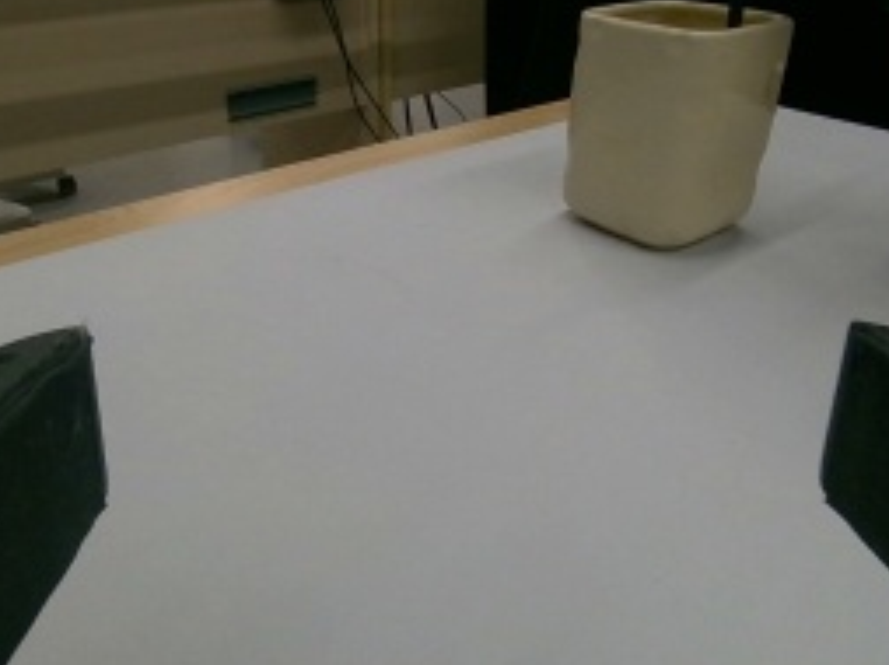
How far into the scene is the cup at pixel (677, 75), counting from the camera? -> Approximately 339mm.
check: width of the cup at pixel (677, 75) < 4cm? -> No.
